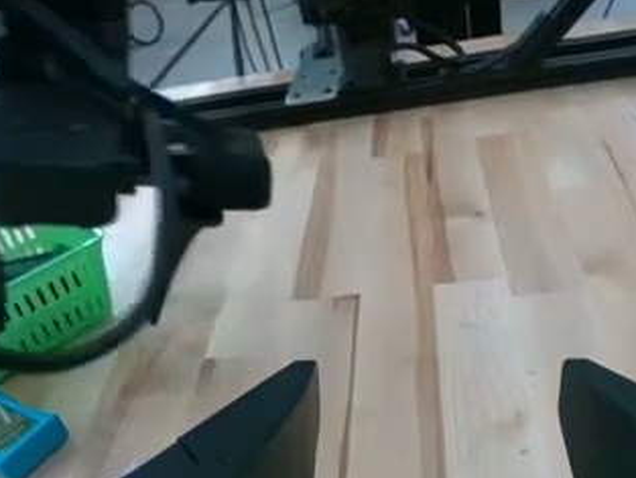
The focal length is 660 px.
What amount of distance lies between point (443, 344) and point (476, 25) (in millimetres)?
666

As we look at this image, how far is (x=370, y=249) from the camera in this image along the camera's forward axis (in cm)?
42.7

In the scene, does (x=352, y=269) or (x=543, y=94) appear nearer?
(x=352, y=269)

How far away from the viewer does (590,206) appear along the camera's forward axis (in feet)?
1.354

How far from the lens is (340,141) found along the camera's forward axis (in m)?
0.579

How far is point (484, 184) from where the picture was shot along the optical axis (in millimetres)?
465

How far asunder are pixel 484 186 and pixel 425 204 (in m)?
0.045

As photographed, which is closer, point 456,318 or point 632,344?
point 632,344

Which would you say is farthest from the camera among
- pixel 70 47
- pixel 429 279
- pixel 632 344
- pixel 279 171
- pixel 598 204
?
pixel 279 171

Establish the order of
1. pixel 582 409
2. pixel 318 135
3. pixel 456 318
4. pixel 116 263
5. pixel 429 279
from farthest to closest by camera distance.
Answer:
pixel 318 135, pixel 116 263, pixel 429 279, pixel 456 318, pixel 582 409

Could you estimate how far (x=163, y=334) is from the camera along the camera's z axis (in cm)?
39.6

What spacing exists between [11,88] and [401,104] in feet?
1.306

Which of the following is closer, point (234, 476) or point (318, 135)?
point (234, 476)

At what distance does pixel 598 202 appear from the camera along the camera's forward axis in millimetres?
413

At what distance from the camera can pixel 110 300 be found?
1.455 feet

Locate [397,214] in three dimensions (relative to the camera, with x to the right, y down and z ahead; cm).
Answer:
(5.6, -1.7, 45.5)

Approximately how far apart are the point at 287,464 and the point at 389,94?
55.3 centimetres

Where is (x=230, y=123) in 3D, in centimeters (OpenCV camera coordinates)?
(-8.1, -10.9, 64.1)

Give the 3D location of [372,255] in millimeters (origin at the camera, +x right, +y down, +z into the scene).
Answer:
(36, 11, 419)

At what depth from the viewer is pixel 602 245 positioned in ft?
1.228

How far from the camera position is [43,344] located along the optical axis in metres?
0.404

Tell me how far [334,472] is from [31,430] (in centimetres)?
15.5

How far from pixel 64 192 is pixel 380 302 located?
187 mm
